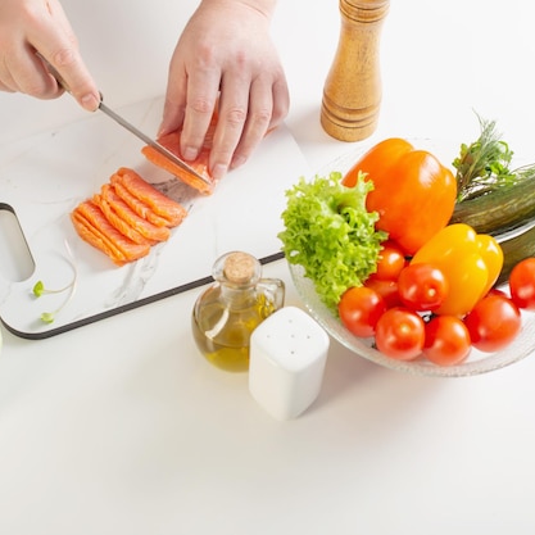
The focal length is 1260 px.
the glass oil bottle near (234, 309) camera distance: 108.3 cm
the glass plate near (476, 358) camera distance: 108.6 cm
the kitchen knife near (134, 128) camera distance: 120.5 cm
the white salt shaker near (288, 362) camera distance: 102.0 cm
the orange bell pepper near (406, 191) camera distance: 106.7 cm
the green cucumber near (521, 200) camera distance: 109.9 cm
